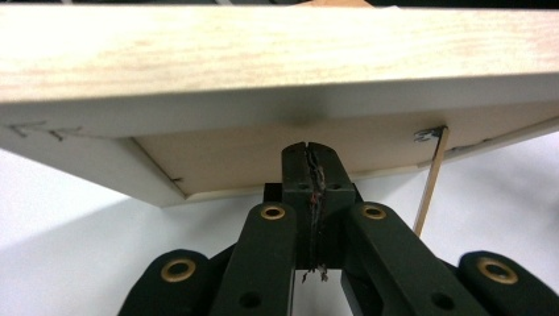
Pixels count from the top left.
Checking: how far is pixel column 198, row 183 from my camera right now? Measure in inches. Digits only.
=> 7.6
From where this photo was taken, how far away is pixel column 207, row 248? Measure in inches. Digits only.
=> 8.5
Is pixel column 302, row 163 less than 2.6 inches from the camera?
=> no
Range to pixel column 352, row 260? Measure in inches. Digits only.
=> 3.0
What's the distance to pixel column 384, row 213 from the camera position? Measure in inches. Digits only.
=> 2.9
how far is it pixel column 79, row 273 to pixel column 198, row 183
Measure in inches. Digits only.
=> 4.1
